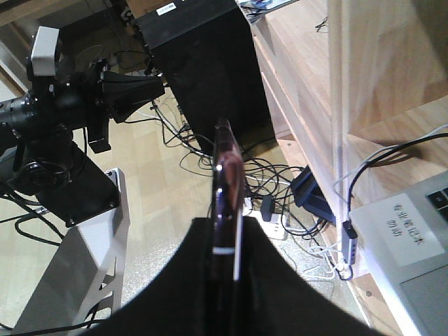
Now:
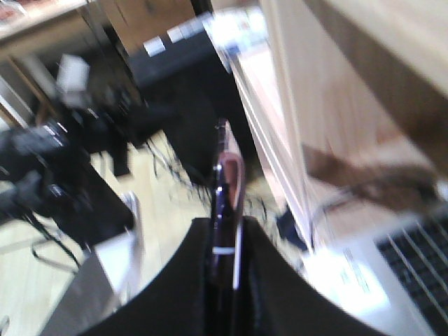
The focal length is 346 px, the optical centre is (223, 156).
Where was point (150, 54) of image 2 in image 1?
[158, 13]
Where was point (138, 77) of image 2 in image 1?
[150, 38]
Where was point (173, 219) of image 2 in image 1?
[184, 186]
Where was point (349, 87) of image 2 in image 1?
[407, 33]
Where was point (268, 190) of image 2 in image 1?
[281, 157]
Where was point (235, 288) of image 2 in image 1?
moved
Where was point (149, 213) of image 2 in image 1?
[159, 180]
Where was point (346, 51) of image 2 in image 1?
out of view
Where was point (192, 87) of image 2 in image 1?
[206, 50]
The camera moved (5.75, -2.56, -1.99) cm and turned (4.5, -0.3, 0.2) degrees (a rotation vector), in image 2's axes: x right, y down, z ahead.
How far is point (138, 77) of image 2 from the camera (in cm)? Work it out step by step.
Match in image 1: (150, 38)
Lens distortion: small
Without the rotation = (150, 38) rotated by (-4.5, 0.3, -0.2) degrees = (153, 68)
Parallax in x = 153 - 138 = 15 px
Pixels from centre = 153 - 223 = -70 px
Depth = (focal length · move right - pixels from centre · move ahead) / parallax = (346 · 5.75 - (-70) · (-1.99)) / 15 = (1989.5 - 139.3) / 15 = 1850.2 / 15 = 123.3 cm
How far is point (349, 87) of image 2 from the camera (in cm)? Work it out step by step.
Match in image 1: (407, 33)
Lens distortion: small
Without the rotation = (407, 33) rotated by (-4.5, 0.3, -0.2) degrees = (404, 62)
Parallax in x = 404 - 349 = 55 px
Pixels from centre = 404 - 223 = 181 px
Depth = (focal length · move right - pixels from centre · move ahead) / parallax = (346 · 5.75 - 181 · (-1.99)) / 55 = (1989.5 - (-360.19)) / 55 = 2349.69 / 55 = 42.7 cm
